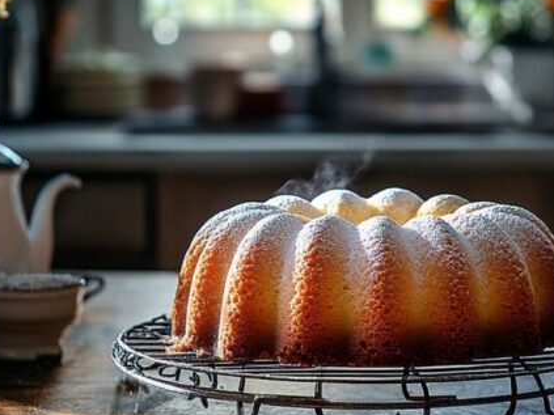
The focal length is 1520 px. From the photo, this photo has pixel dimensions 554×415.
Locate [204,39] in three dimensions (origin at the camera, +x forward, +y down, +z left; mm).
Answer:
(3576, -393, 169)

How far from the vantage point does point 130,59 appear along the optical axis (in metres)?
3.56

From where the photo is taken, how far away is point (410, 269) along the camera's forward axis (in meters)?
1.23

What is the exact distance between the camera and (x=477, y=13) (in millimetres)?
3281

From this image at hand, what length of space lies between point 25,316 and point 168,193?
139 centimetres

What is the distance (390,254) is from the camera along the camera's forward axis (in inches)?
48.2

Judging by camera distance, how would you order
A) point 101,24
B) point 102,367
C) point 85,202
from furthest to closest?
point 101,24 → point 85,202 → point 102,367

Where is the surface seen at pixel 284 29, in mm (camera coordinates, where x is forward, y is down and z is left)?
(3555, -416, -18)

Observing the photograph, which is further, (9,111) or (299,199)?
(9,111)

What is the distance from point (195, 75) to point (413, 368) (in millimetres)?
2092

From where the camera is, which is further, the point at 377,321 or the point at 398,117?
the point at 398,117

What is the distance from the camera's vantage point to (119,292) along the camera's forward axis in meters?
1.94

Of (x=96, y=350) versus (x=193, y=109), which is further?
(x=193, y=109)

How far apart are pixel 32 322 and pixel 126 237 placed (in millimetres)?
1394

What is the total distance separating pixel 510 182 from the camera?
2.89 m

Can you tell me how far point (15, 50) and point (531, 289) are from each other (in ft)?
7.09

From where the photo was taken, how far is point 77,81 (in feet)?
11.0

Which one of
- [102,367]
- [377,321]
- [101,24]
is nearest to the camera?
[377,321]

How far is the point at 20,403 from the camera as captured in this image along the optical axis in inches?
53.2

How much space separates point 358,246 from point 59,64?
225 cm

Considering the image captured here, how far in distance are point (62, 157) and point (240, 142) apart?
13.9 inches

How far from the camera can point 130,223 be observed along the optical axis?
9.48 feet

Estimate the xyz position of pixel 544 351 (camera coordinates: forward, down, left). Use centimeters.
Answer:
(131, 13, -23)
